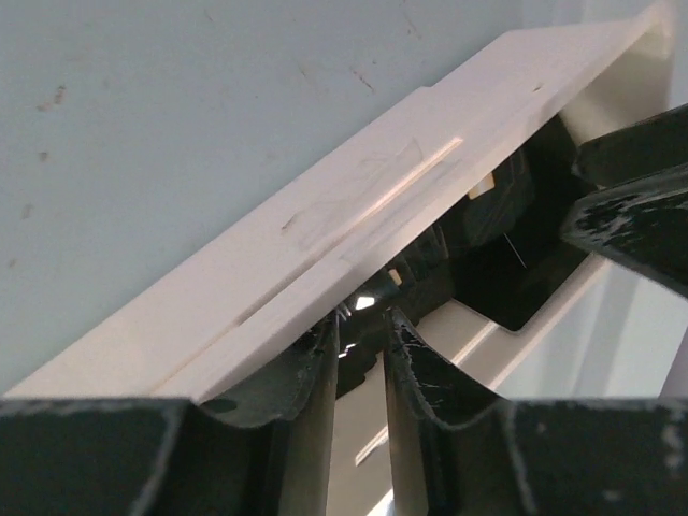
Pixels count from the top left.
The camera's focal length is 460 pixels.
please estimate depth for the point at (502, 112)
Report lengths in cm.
About 14.0 centimetres.

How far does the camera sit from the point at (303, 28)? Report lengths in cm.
Depth: 14.6 centimetres.

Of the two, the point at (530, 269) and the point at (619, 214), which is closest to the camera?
Closer: the point at (619, 214)

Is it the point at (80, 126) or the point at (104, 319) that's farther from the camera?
The point at (104, 319) is farther.

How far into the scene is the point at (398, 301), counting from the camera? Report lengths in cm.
That's 17.8 centimetres.

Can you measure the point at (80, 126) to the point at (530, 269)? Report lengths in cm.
About 17.0 centimetres, straight-line.

